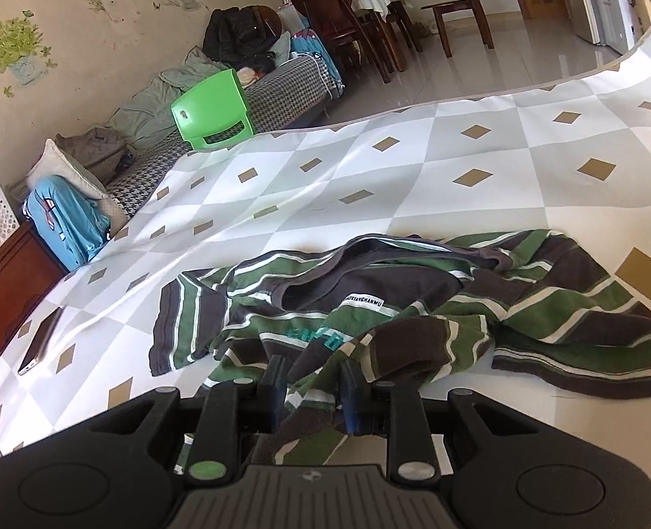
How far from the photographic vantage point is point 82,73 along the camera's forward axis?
127.1 cm

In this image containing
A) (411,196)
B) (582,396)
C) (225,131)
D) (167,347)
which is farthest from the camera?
(225,131)

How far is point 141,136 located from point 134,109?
0.204 meters

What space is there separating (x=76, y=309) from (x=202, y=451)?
0.665 meters

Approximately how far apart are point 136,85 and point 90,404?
178.1 centimetres

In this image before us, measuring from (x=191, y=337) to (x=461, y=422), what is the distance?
14.11 inches

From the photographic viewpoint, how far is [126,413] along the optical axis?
0.072 meters

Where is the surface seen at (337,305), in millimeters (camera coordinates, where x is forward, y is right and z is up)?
(309, 10, -35)

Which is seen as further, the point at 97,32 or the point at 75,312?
the point at 97,32

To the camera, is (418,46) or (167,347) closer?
(167,347)

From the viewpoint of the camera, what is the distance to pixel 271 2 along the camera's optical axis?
2448 millimetres

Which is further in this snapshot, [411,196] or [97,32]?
[97,32]

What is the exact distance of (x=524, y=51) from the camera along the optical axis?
6.084ft

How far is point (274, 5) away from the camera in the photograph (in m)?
2.467

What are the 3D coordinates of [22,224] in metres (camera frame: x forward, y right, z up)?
(0.839, -0.981, 0.146)

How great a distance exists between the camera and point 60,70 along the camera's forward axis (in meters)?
1.169

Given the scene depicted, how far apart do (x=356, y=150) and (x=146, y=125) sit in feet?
4.097

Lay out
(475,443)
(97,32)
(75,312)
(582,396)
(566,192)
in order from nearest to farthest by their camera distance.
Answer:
(475,443)
(582,396)
(566,192)
(75,312)
(97,32)

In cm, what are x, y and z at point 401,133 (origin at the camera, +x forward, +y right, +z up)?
(63.9, 14.7, 25.0)

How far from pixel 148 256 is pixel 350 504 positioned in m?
0.698

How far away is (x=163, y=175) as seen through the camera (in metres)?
1.038

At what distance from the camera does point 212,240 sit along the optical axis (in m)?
0.558

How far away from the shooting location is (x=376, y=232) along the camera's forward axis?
0.385m
